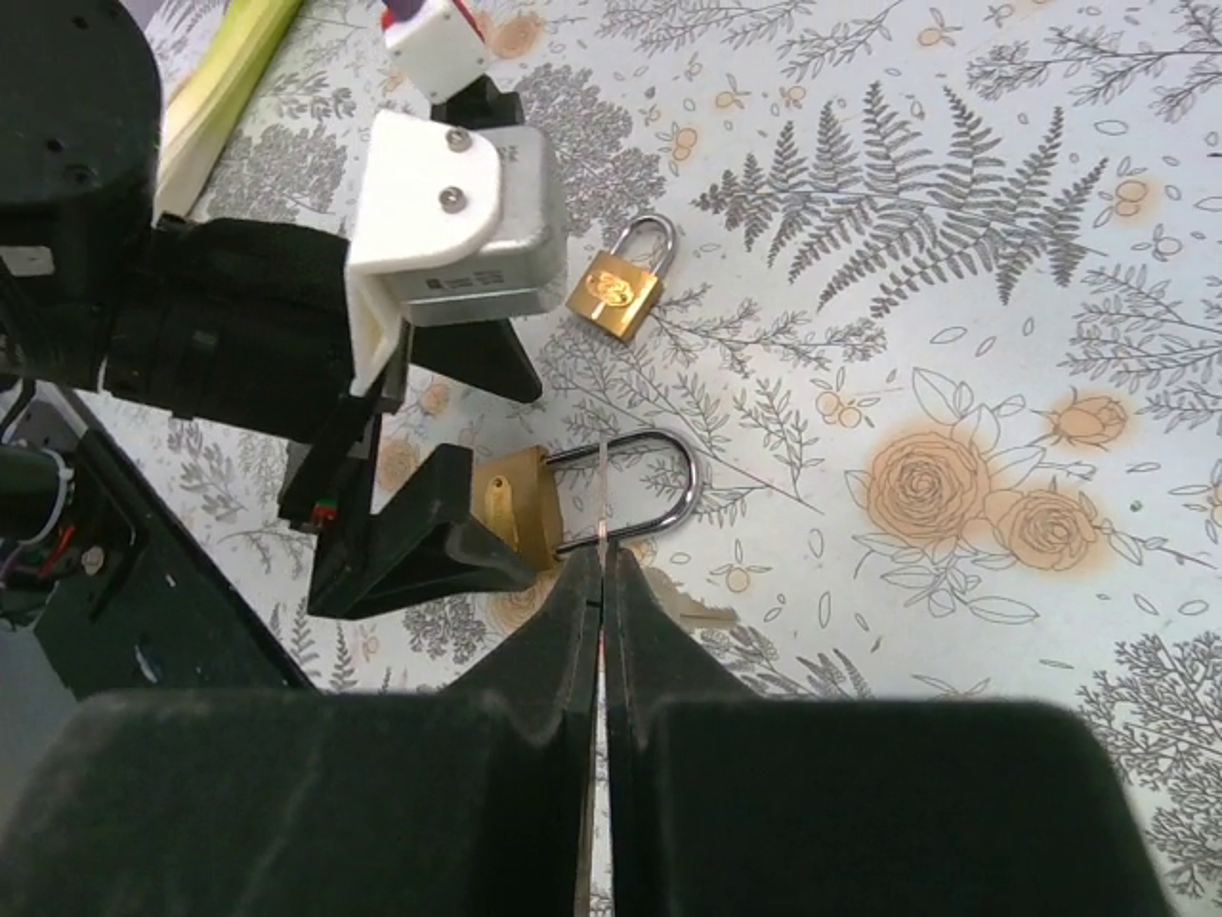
- Provide the 3D position vector of the brass padlock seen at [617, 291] in the camera's frame, axes x right, y up, z forward, in cm.
= (0.3, 7.8, 33.2)
- If the camera's axes are x right, y up, z forward, what are the coordinates of the lock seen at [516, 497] relative to the camera, in cm?
= (-4.1, -1.3, 32.8)
